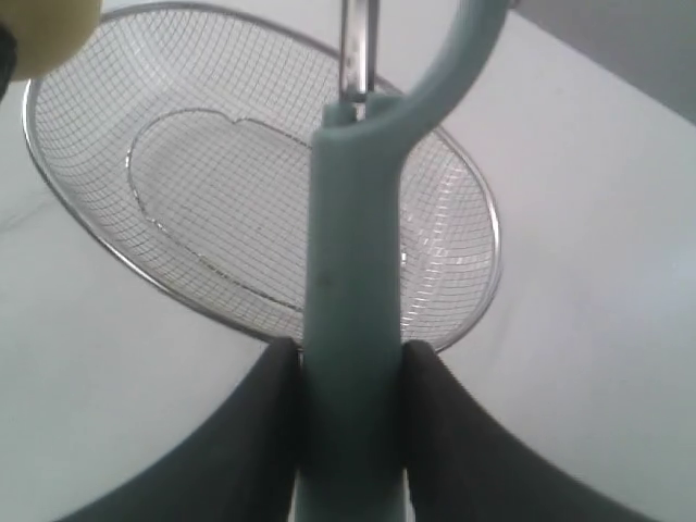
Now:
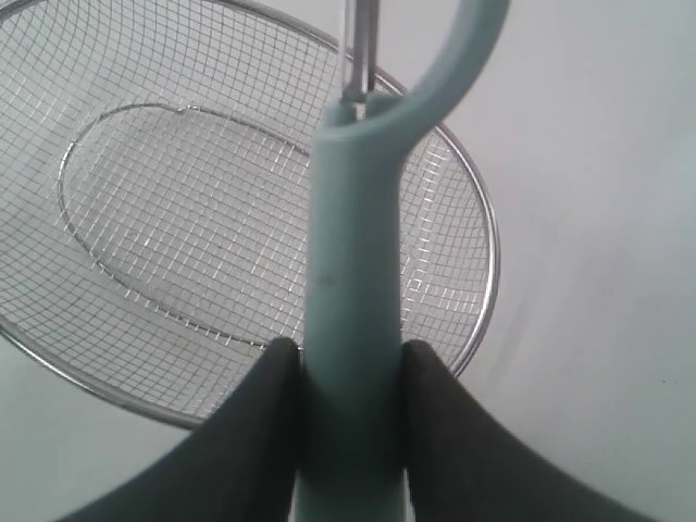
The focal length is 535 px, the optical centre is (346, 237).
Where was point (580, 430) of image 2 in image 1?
[562, 416]
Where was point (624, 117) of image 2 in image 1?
[577, 185]
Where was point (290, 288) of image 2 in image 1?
hidden
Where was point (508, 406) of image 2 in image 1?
[503, 390]
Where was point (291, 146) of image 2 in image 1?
hidden
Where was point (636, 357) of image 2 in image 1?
[601, 362]
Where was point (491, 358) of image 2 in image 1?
[487, 350]
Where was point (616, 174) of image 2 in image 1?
[574, 223]
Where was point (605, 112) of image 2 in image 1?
[563, 180]
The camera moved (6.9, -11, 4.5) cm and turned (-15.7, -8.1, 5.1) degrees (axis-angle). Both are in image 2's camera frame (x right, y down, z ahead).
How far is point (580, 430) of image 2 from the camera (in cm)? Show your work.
Same point in image 1: (562, 416)
Lens distortion: small
Without the rotation = (562, 416) rotated by (15.7, 8.1, -5.1) degrees = (652, 247)
Parallax in y = 247 − 430 = -183 px
Pixels from centre = 247 − 237 = 10 px
Depth = (focal length × move down − pixels from centre × move ahead) / parallax = (535 × (-11) − 10 × 4.5) / (-183) = (-5885 − 45) / (-183) = -5930 / (-183) = 32.4 cm
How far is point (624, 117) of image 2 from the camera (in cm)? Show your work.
Same point in image 1: (577, 185)
Lens distortion: small
Without the rotation = (577, 185) rotated by (15.7, 8.1, -5.1) degrees = (683, -10)
Parallax in y = -10 − 117 = -127 px
Pixels from centre = -10 − 237 = -247 px
Depth = (focal length × move down − pixels from centre × move ahead) / parallax = (535 × (-11) − (-247) × 4.5) / (-127) = (-5885 − (-1111.5)) / (-127) = -4773.5 / (-127) = 37.6 cm
